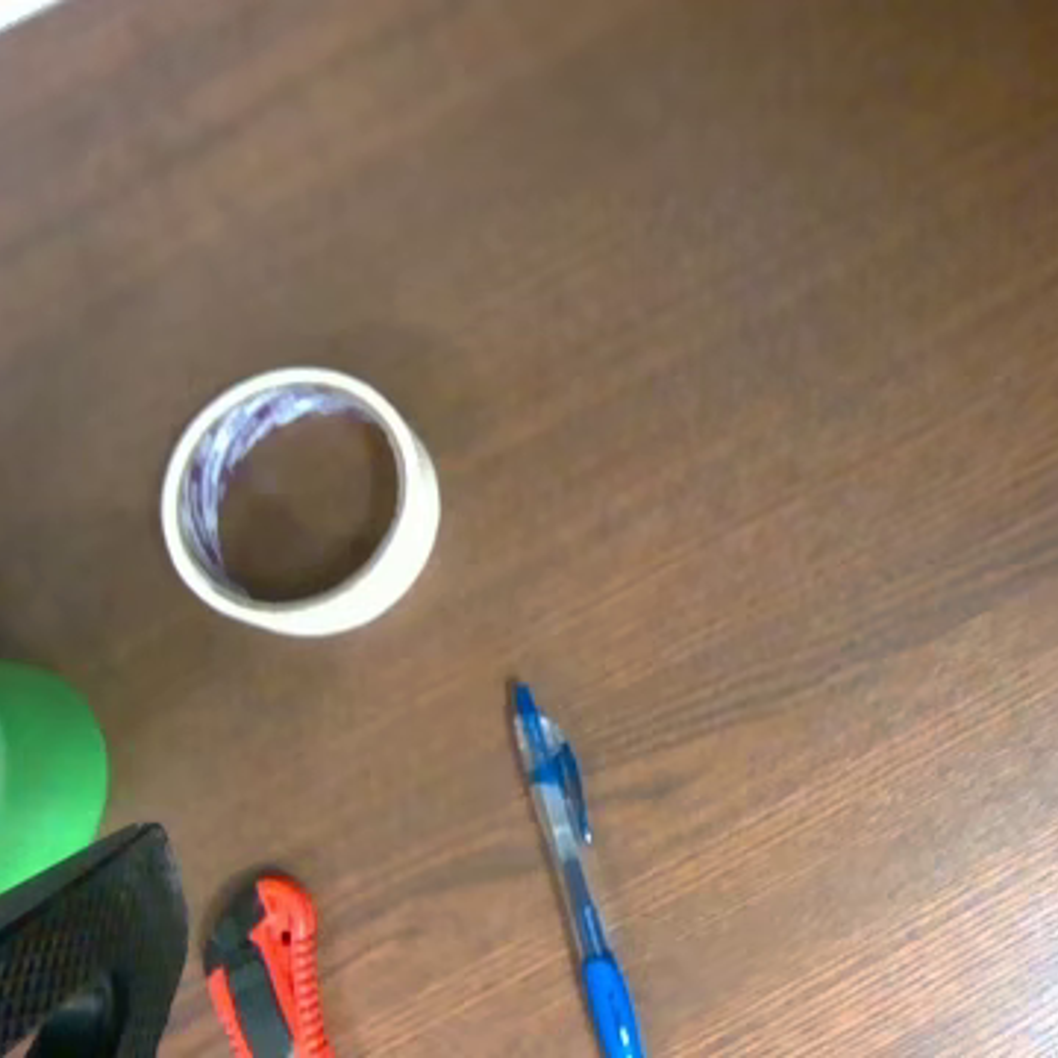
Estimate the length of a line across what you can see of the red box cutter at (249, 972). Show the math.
Actual size ≈ 3.4 cm
Opposite edges: (209, 977), (317, 964)
Size in the image = sqrt((317 - 209)^2 + (977 - 964)^2) = 109 px
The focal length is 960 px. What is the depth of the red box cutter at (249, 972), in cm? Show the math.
Distance = focal length * actual size / size in the image = 960 * 3.4 / 109 = 29.9 cm
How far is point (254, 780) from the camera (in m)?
0.324
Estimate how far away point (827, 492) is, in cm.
33.5
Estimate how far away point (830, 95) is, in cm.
37.5
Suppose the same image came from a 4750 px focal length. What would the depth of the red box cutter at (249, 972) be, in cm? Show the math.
Distance = focal length * actual size / size in the image = 4750 * 3.4 / 109 = 148.2 cm
